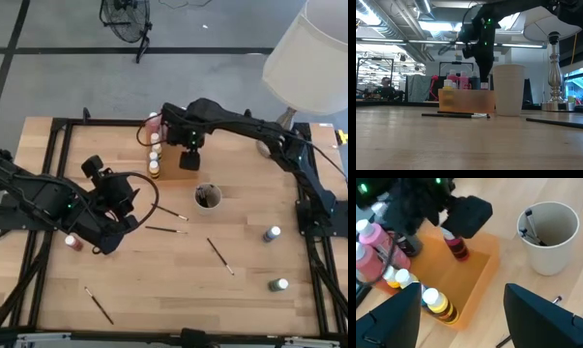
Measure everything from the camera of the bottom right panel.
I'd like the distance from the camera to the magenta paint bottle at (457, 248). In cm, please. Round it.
49
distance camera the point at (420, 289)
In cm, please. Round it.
10
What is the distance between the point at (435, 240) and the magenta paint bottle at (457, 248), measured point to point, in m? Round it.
0.11
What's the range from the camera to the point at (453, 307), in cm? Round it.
45
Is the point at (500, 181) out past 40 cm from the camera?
Yes
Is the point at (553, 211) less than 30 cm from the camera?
No
